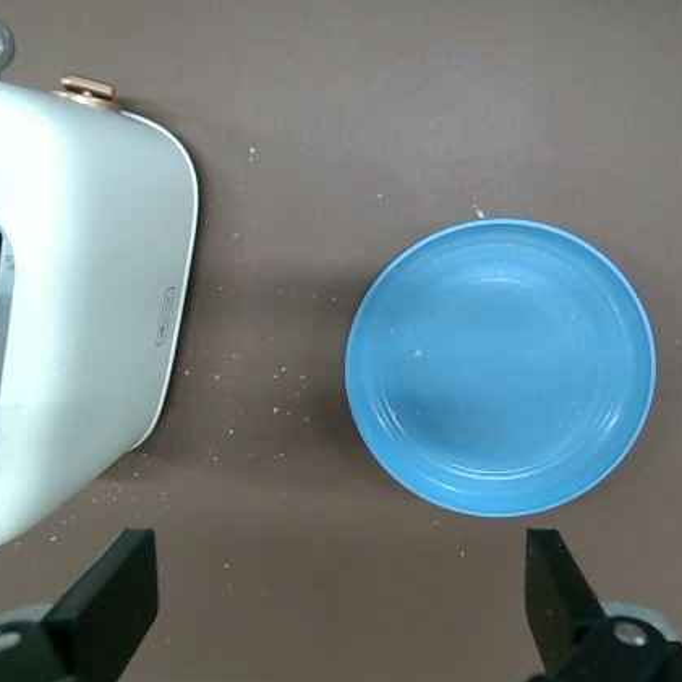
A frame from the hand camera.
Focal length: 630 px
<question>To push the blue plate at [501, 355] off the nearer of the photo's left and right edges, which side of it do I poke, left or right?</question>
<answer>left</answer>
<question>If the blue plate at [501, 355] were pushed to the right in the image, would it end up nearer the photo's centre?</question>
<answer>no</answer>
